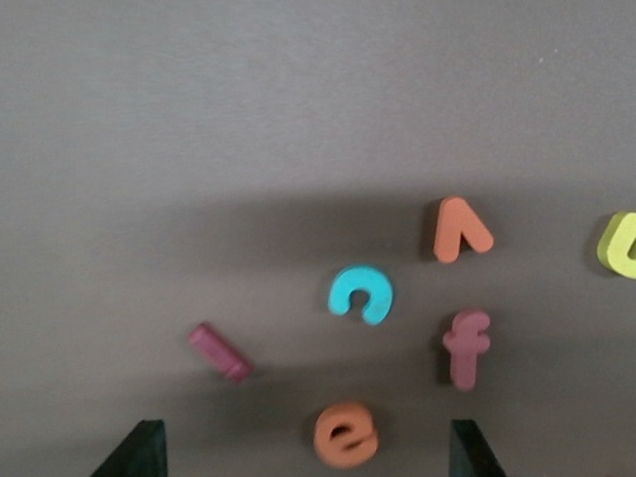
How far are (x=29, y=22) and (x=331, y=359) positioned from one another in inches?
6.76

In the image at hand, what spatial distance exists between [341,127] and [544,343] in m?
0.12

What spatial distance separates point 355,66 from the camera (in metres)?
0.19

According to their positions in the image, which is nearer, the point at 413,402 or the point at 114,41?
the point at 114,41

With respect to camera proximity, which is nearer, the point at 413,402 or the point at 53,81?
the point at 53,81

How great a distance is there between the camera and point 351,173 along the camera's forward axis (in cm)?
19.2

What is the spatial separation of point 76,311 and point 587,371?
0.22 m

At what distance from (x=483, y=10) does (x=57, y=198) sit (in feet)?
0.58

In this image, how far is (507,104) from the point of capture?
0.19m

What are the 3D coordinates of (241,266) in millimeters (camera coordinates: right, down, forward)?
(-30, 11, 198)

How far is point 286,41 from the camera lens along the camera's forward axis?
184 mm

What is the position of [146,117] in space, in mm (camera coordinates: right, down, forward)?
(-65, -46, 189)

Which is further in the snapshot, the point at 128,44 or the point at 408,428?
the point at 408,428

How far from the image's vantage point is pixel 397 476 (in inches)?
8.43

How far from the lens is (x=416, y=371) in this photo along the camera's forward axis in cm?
20.6

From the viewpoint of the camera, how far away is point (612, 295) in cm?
20.0

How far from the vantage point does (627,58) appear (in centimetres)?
18.5

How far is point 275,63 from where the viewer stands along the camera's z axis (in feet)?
0.61

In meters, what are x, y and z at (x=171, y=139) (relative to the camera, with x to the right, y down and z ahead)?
(-0.056, -0.038, 0.190)

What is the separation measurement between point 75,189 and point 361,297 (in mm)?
120

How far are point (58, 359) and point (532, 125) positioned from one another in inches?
8.40
